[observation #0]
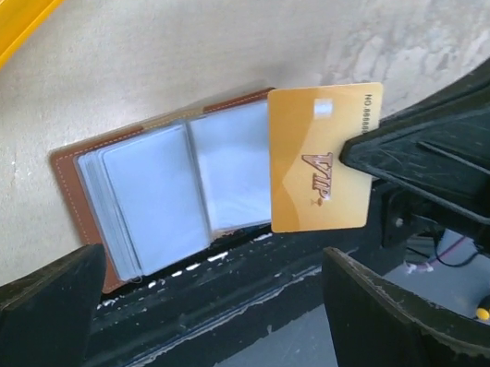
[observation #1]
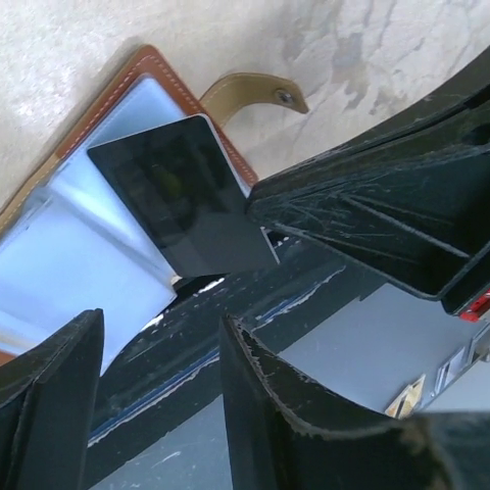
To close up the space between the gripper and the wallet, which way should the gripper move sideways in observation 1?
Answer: left
